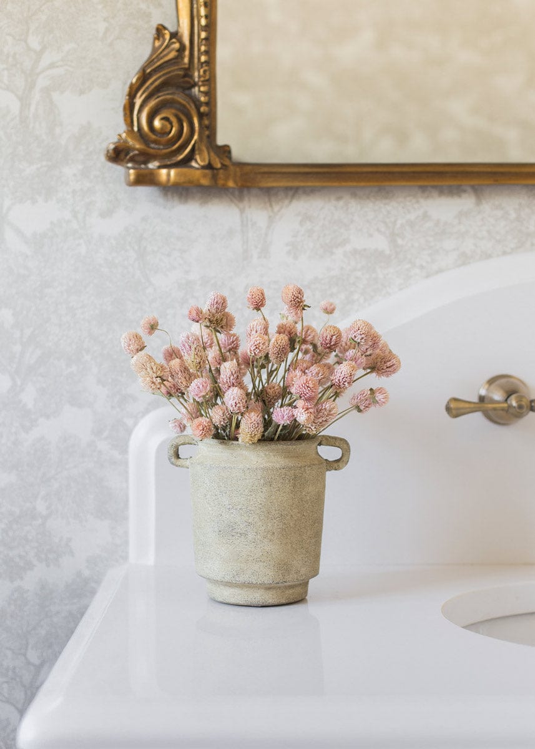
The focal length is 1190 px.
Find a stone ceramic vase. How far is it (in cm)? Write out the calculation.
Location: (257, 514)
Edge pixels: (254, 604), (261, 442)
Apparent size = √((261 - 254)² + (604 - 442)²) = 162 px
True size ≈ 16.3 cm
Distance = focal length · true size / apparent size = 1190 · 16.3 / 162 = 119.7 cm
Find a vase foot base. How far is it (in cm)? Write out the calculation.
Location: (256, 593)
Edge pixels: (208, 592), (306, 593)
Apparent size = √((306 - 208)² + (593 - 592)²) = 98 px
True size ≈ 10.1 cm
Distance = focal length · true size / apparent size = 1190 · 10.1 / 98 = 122.6 cm
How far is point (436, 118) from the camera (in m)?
1.44
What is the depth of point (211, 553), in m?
1.21
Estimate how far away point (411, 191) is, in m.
1.46
